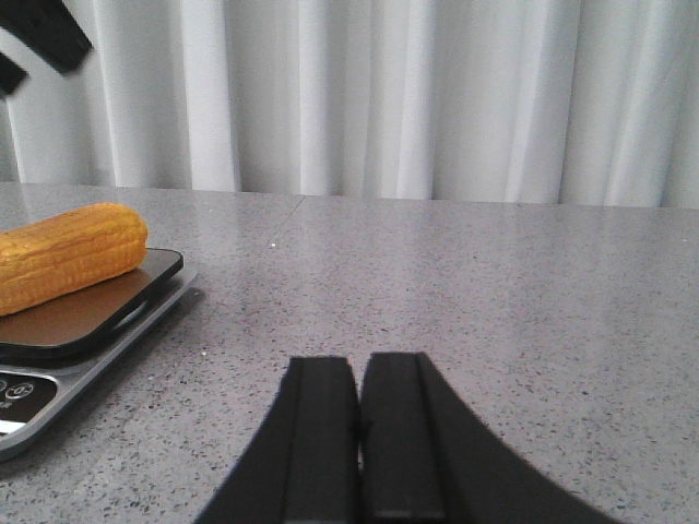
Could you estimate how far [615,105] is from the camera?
25.72 inches

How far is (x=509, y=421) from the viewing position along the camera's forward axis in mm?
277

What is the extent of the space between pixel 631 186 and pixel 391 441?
0.70m

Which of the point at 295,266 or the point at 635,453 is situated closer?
the point at 635,453

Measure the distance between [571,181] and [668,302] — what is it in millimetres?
311

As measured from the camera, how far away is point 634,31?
621 mm

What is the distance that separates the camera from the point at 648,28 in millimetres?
608

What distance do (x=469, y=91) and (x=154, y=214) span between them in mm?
407

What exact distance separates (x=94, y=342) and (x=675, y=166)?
26.79 inches

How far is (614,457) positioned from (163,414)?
22.0 centimetres

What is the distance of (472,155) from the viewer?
69.7 cm

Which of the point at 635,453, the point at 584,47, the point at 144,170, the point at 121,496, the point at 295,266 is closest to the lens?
the point at 121,496

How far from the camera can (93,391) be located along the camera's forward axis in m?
0.29

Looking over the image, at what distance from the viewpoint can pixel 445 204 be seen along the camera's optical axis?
68.1 cm

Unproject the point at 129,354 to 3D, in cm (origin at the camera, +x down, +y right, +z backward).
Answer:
(6.4, -13.3, -33.1)

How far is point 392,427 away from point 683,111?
71.4cm

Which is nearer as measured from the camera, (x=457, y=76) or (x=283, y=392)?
(x=283, y=392)

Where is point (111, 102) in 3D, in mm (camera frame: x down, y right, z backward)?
(-191, -304, -703)

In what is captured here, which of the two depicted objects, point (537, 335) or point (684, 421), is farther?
point (537, 335)

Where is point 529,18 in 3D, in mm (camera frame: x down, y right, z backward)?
(-267, 211, -625)

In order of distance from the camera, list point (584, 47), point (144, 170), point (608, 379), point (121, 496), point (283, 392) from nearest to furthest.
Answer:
point (283, 392) < point (121, 496) < point (608, 379) < point (584, 47) < point (144, 170)

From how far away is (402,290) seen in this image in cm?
42.8

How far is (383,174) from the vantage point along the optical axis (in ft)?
2.35
